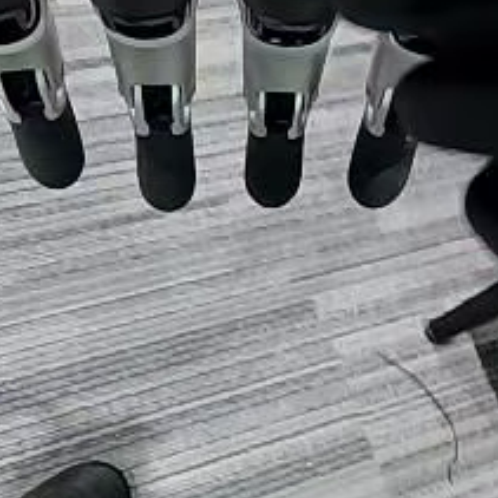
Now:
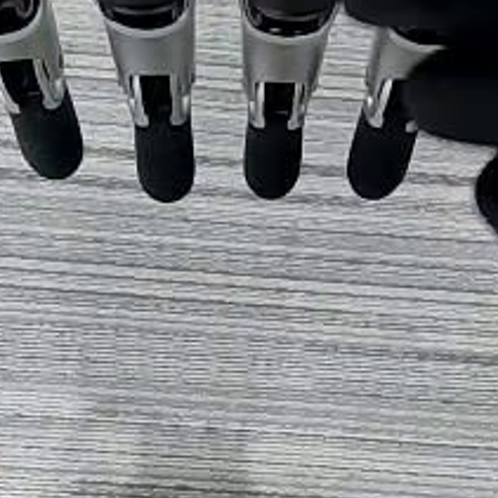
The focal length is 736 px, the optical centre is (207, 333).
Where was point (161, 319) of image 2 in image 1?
out of view
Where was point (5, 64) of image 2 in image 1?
on the gripper
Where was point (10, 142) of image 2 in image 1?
out of view
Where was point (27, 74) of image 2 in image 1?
on the gripper
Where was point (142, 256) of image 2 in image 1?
out of view
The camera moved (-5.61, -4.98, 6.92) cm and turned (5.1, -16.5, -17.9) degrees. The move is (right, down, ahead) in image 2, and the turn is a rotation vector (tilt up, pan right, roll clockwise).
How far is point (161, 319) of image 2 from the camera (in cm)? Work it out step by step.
In image 1: out of view, so can't triangulate
Depth ≈ 56.7 cm
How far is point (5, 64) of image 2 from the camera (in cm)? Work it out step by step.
In image 1: it moves with the camera, so can't triangulate
Depth ≈ 13.7 cm
